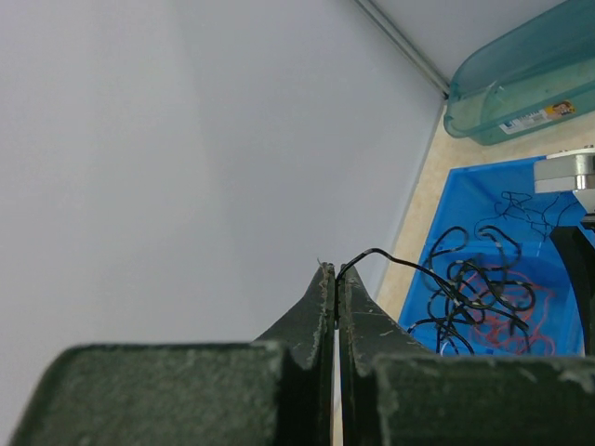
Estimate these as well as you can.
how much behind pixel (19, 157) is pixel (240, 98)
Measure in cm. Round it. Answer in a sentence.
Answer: In this image, pixel (240, 98) is behind pixel (19, 157) by roughly 16 centimeters.
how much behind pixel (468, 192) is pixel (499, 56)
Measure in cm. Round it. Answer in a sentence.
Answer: In this image, pixel (499, 56) is behind pixel (468, 192) by roughly 13 centimeters.
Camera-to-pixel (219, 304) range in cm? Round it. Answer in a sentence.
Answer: The camera is separated from pixel (219, 304) by 74 centimeters.
